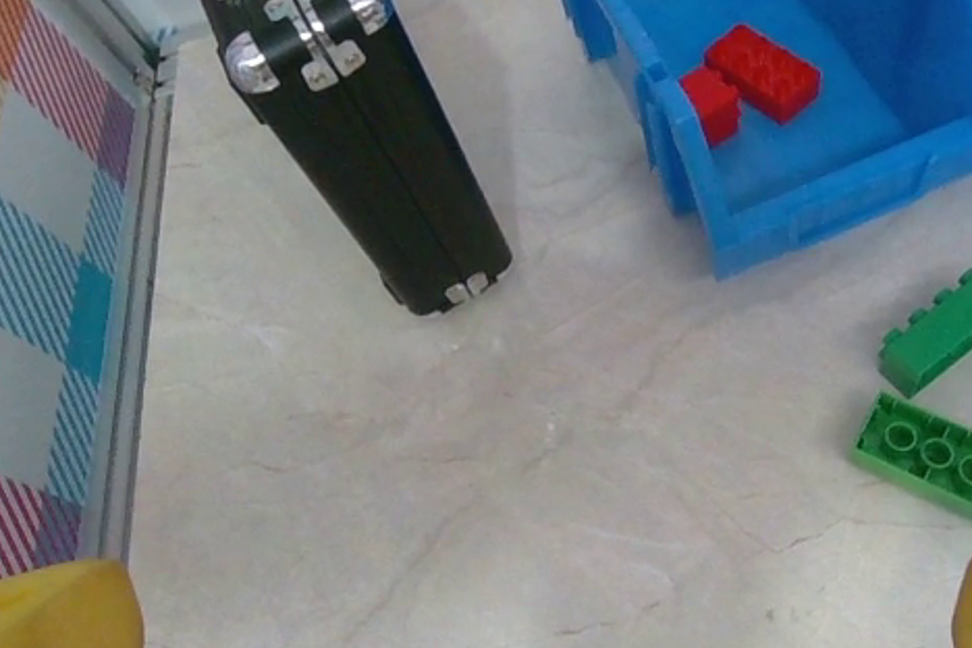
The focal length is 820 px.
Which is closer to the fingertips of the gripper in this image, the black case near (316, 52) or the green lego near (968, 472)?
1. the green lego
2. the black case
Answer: 2. the black case
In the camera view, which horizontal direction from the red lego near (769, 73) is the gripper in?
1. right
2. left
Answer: 2. left
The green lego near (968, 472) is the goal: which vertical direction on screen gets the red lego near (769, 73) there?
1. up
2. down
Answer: 2. down
